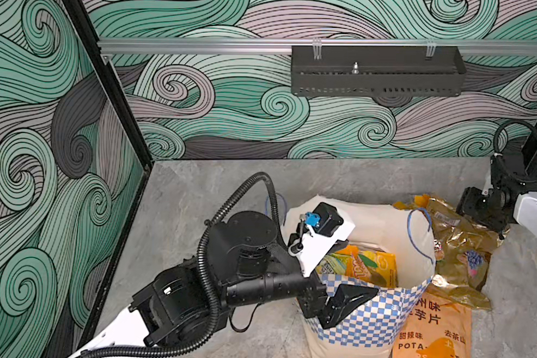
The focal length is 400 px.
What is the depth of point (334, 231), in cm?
48.6
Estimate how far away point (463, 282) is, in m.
0.90
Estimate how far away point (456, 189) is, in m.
1.18
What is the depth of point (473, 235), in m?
0.95
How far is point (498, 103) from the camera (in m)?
1.15
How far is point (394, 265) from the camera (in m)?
0.94
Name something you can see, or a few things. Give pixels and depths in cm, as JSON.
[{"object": "orange potato chips bag", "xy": [435, 329], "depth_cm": 86.6}]
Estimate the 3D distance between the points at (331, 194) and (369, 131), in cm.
23.4
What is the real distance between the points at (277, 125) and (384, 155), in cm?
35.3
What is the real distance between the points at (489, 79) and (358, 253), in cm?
60.5
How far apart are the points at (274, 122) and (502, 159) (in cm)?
65.3
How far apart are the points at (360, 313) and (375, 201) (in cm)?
48.2
